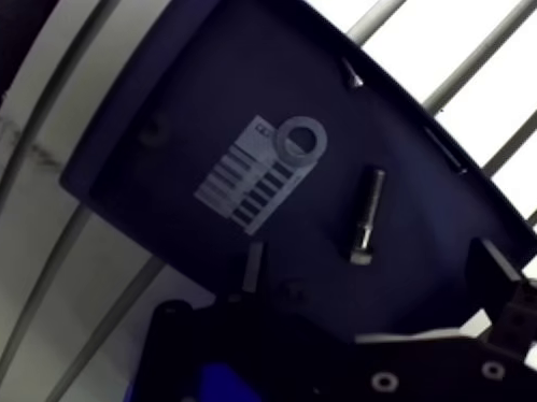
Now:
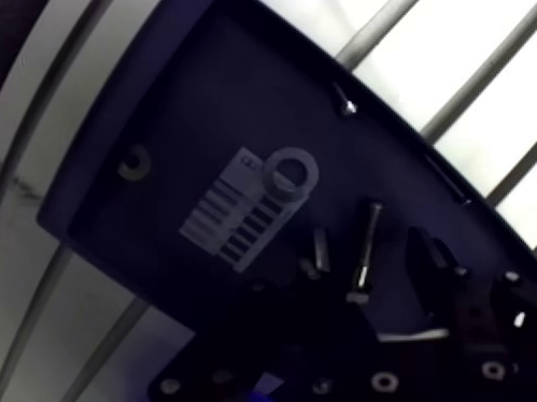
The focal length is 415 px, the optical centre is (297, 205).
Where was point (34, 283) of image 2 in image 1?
[49, 249]
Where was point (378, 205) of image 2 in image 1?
[381, 172]
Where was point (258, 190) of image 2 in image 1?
[271, 156]
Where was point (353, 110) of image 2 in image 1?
[360, 83]
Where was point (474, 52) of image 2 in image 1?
[471, 33]
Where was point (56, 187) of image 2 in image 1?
[80, 151]
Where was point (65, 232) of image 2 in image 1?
[87, 194]
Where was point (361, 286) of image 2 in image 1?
[363, 248]
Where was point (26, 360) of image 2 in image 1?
[36, 328]
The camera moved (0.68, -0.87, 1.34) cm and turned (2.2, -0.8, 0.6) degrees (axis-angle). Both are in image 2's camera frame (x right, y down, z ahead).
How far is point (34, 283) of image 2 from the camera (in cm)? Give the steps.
In image 1: (49, 249)
Lens distortion: too large to triangulate
Depth ≈ 19.8 cm
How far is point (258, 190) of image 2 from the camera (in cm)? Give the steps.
In image 1: (271, 156)
Lens distortion: small
With the camera's turn undone = (271, 156) rotated by (-2.2, 0.8, -0.6) degrees = (276, 172)
Parallax in x = 276 − 258 = 18 px
Pixels from centre = 276 − 297 = -21 px
Depth = (focal length × move right − pixels from centre × move ahead) ÷ parallax = (415 × 0.68 − (-21) × 1.34) ÷ 18 = (282.2 − (-28.14)) ÷ 18 = 310.34 ÷ 18 = 17.2 cm
